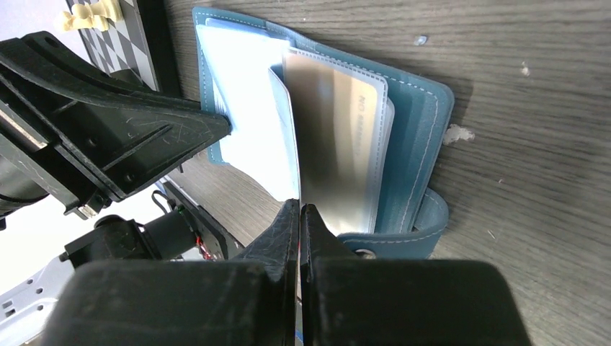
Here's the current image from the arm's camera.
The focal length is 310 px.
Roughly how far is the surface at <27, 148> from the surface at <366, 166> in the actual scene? About 180 mm.
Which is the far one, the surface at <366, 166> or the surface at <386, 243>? The surface at <366, 166>.
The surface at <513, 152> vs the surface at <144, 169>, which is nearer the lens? The surface at <513, 152>.
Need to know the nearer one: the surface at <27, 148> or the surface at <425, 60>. The surface at <425, 60>.
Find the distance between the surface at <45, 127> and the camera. About 166 mm.
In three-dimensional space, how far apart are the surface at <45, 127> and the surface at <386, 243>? About 186 mm.
